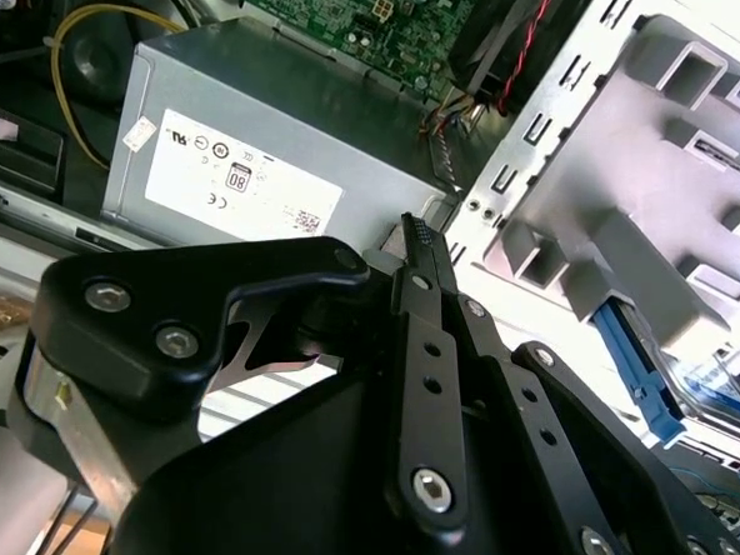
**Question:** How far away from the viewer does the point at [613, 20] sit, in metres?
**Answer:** It's about 0.158 m away.

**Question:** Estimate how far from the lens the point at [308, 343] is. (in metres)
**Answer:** Depth: 0.108 m.

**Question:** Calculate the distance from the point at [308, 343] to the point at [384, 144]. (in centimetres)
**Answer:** approx 13.9 cm

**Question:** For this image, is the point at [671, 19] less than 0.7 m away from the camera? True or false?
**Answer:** true

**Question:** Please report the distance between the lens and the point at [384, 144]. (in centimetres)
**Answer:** Its depth is about 22.4 cm.

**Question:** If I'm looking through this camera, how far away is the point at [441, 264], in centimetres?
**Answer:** 13.9 cm.

